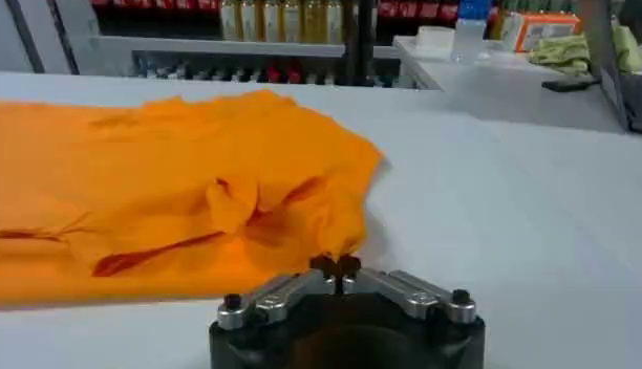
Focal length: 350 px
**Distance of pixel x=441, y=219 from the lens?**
roughly 0.240 m

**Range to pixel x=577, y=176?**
roughly 0.294 m

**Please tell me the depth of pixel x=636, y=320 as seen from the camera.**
roughly 0.180 m

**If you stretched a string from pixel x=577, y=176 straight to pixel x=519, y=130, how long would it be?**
roughly 0.091 m

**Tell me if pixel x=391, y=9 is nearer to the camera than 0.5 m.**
no

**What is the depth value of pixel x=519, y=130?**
roughly 0.368 m

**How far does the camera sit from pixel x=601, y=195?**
roughly 0.273 m

